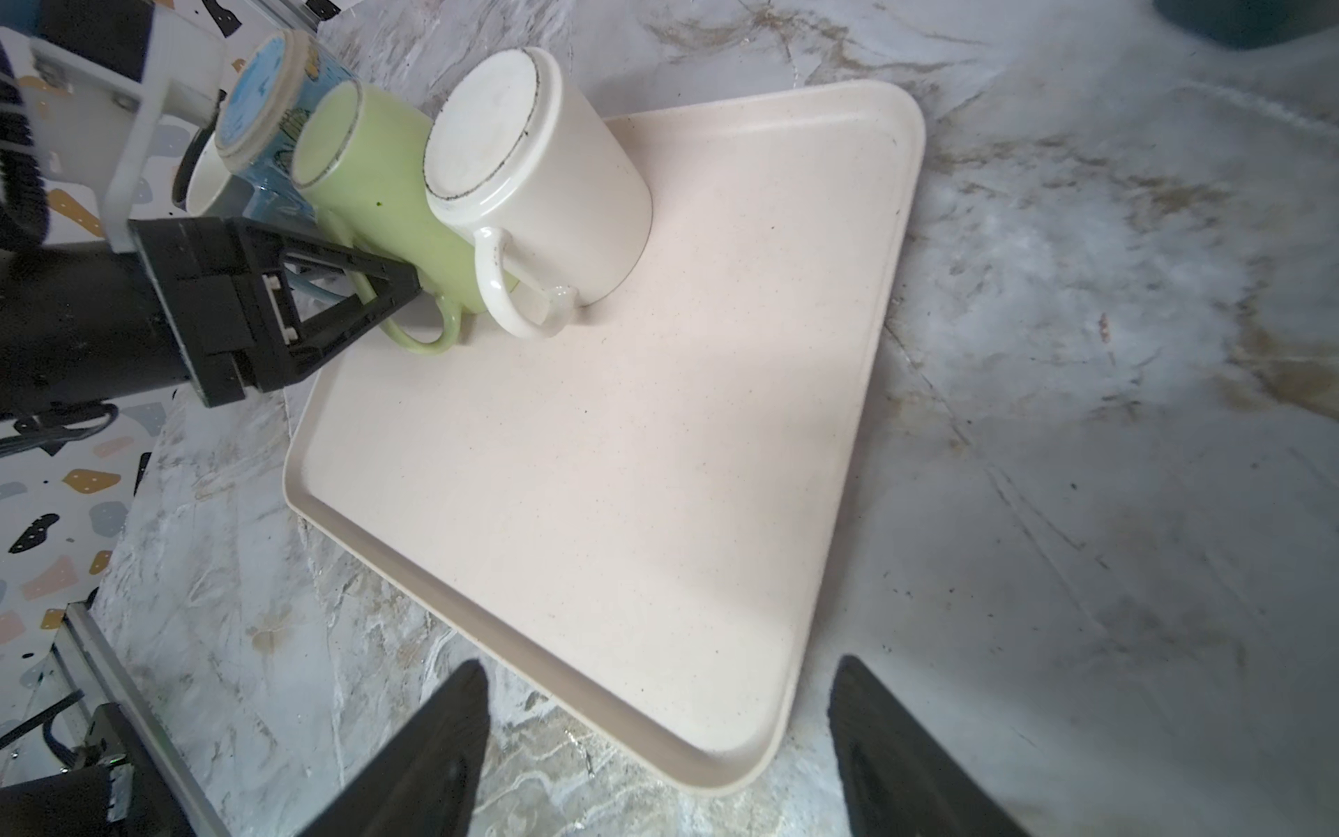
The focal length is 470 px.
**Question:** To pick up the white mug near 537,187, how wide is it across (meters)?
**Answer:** about 0.075 meters

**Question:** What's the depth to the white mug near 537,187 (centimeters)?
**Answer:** about 18.7 centimeters

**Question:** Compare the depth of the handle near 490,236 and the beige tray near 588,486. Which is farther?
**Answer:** the beige tray

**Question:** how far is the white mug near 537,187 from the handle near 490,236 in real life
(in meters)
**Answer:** about 0.028 meters

